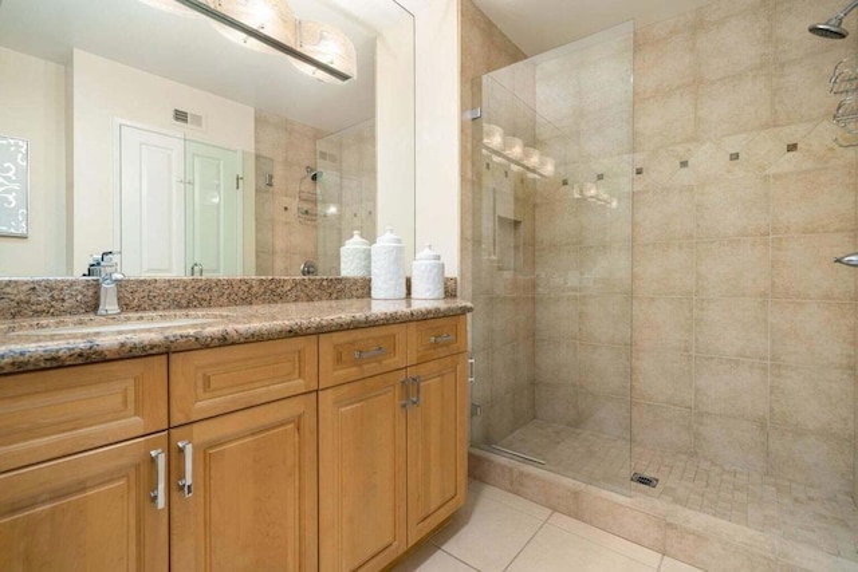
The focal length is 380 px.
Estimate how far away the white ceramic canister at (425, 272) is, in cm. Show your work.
Edges: (428, 244), (427, 299)
Real size ≈ 23.8 cm
Apparent size = sqrt((428 - 427)^2 + (299 - 244)^2) = 55 px
Depth = focal length * real size / apparent size = 380 * 23.8 / 55 = 164.4 cm
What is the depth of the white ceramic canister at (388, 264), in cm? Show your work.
Edges: (388, 228), (388, 299)
Real size ≈ 30.6 cm
Apparent size = 299 - 228 = 71 px
Depth = focal length * real size / apparent size = 380 * 30.6 / 71 = 163.8 cm
